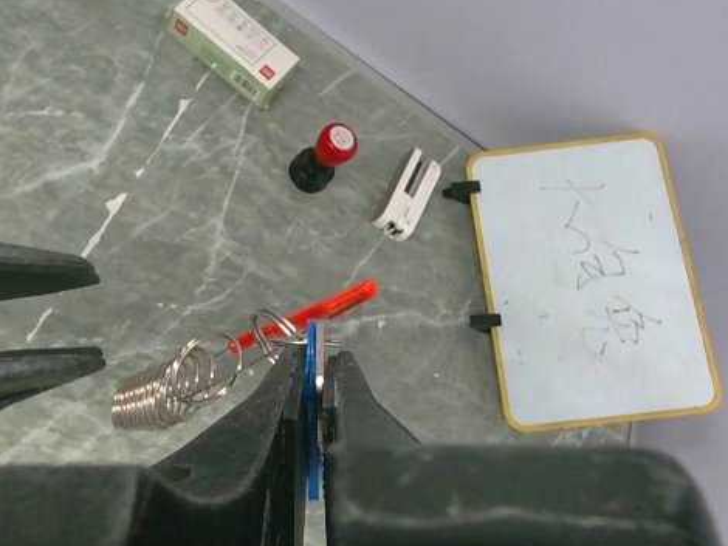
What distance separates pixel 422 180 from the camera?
2.078 ft

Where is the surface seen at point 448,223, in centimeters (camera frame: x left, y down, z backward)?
(-9.2, -5.4, -66.9)

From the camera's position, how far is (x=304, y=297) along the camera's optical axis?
1.824ft

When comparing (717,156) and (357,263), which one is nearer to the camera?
(357,263)

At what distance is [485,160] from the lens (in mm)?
670

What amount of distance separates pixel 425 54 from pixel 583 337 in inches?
13.58

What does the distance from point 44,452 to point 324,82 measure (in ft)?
1.440

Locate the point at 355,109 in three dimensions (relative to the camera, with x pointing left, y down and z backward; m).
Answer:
(0.009, -0.175, -0.655)

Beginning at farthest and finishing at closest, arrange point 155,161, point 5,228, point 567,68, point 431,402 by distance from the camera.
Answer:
point 567,68 → point 431,402 → point 155,161 → point 5,228

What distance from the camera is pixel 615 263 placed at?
0.635 meters

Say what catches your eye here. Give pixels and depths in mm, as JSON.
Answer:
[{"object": "white rectangular box", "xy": [234, 40], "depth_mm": 558}, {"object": "red-and-black knob", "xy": [322, 155], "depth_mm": 545}, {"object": "wood-framed whiteboard", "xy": [590, 283], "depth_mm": 631}]

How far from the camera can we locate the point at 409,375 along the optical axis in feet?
1.924

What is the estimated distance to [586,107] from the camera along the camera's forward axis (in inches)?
25.93

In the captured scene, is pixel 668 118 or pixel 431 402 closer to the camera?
pixel 431 402

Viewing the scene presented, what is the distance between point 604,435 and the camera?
2.276 ft

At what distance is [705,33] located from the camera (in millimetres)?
549

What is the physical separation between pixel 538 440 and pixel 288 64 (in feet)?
1.497

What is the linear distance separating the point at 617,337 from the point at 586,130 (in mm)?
234
